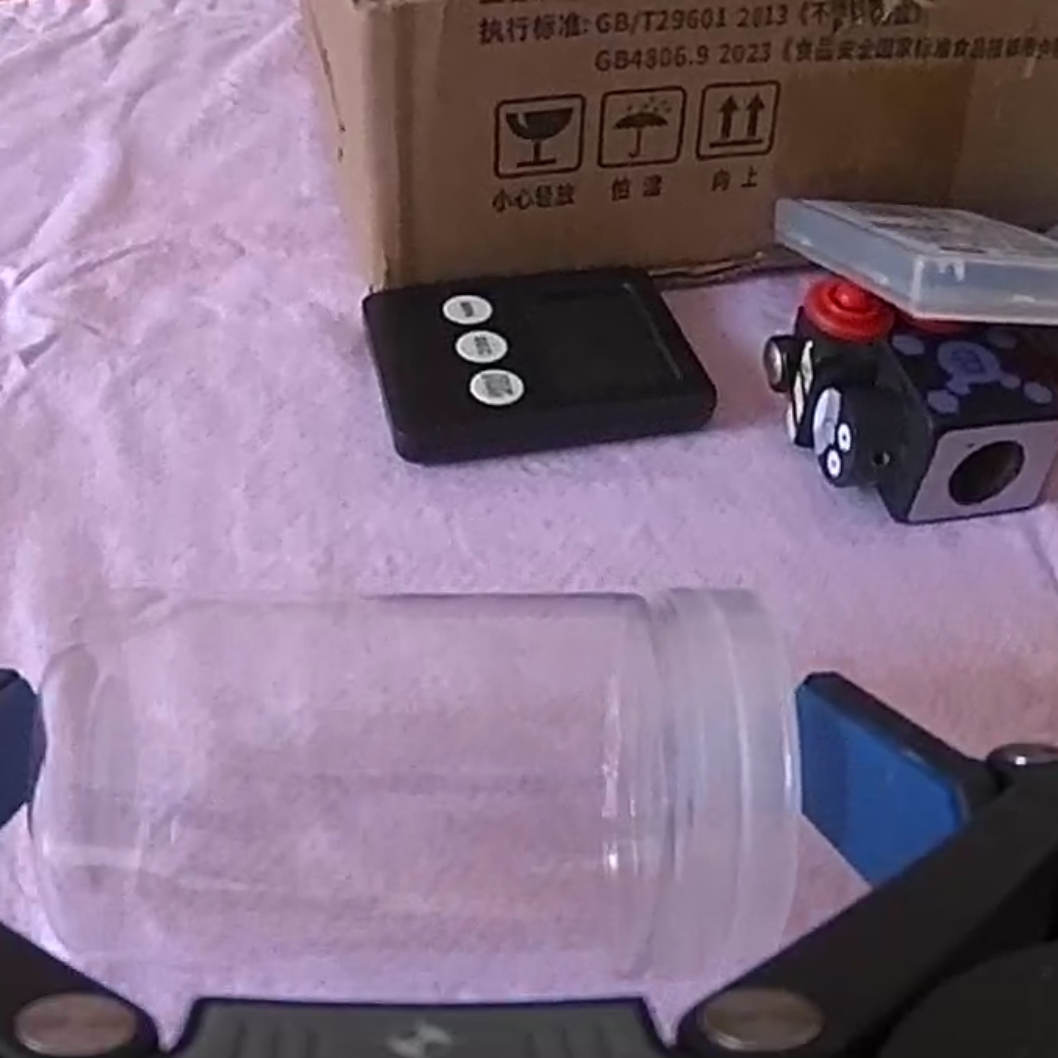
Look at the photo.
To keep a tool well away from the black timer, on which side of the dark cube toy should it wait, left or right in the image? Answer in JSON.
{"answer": "right"}
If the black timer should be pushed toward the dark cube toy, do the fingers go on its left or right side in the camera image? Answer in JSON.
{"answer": "left"}
